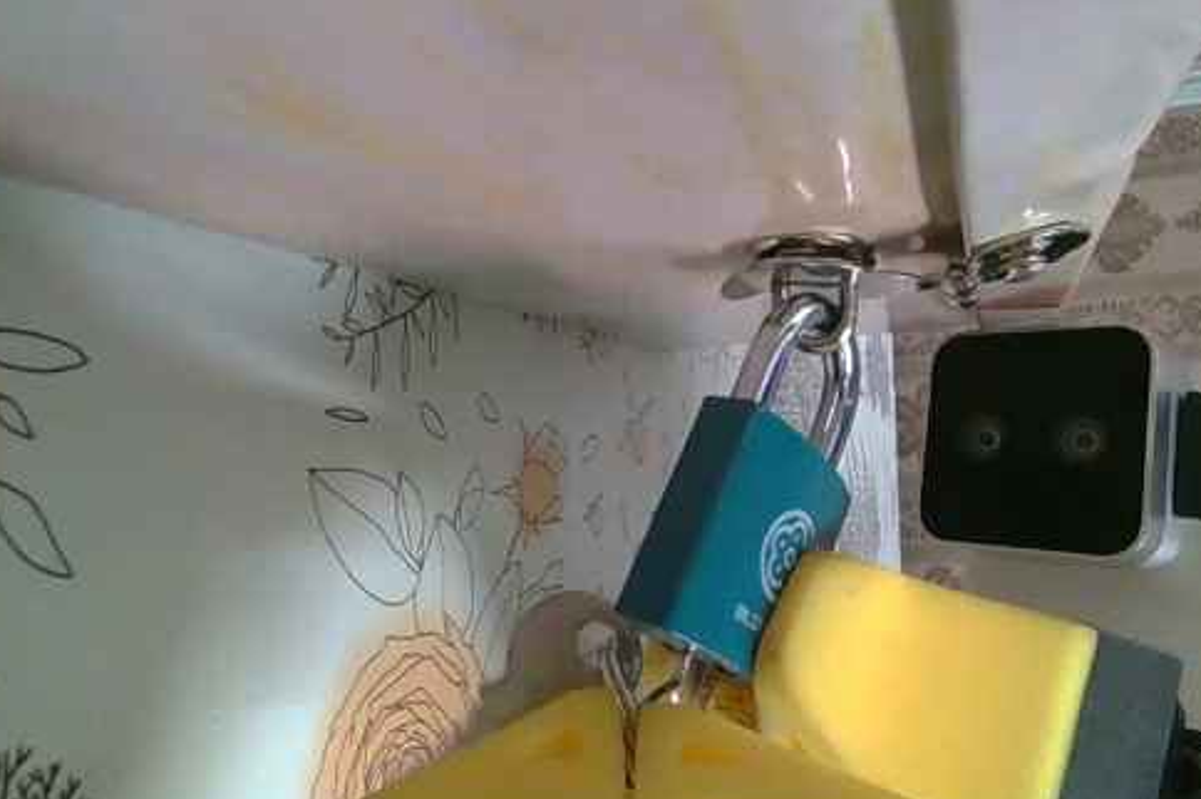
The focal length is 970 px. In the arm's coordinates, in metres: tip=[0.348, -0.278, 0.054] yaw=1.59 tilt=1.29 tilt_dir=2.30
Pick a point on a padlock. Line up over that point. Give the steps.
Padlock: pixel (740, 529)
Where the gripper would land: (309, 734)
Gap right in the image ≈ 0.000 m
Gap up in the image ≈ 0.021 m
Image right, in the arm's axes = (cos(yaw), sin(yaw)) = (cos(1.59), sin(1.59)) = (-0.019, 1.000)
Image up, in the arm's axes = (-sin(yaw), cos(yaw)) = (-1.000, -0.019)
Move = gap right * image right + gap up * image up = 0.000 * (-0.019, 1.000) + 0.021 * (-1.000, -0.019) = (-0.021, 0.000) m
Target = tip + move = (0.348, -0.278) + (-0.021, 0.000) = (0.327, -0.278) m
Distance to move = sqrt((-0.021)^2 + 0.000^2) = 0.021 m
Lined up before moving (within 0.02 m)? 0.021 >= 0.02, so no
